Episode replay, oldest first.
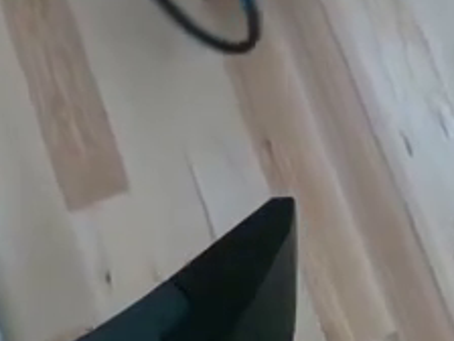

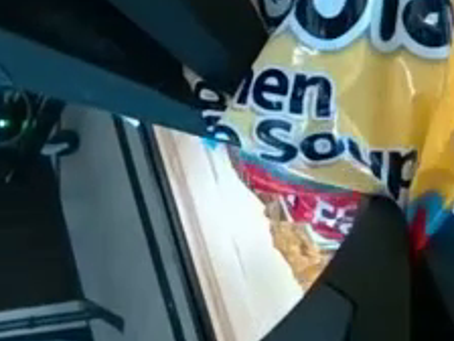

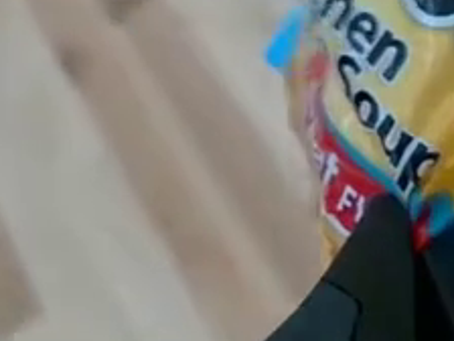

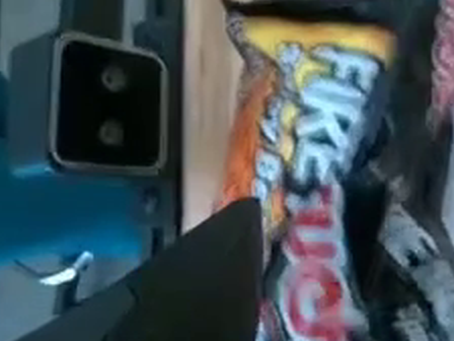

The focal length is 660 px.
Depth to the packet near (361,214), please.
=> 11.7 cm
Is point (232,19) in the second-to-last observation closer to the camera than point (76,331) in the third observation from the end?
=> Yes
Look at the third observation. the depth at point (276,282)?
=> 35.6 cm
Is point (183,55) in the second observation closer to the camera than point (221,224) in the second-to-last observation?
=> Yes
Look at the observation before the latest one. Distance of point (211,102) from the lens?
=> 38.7 cm
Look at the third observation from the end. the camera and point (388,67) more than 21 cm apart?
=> No
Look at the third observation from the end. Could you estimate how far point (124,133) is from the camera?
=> 238.8 cm
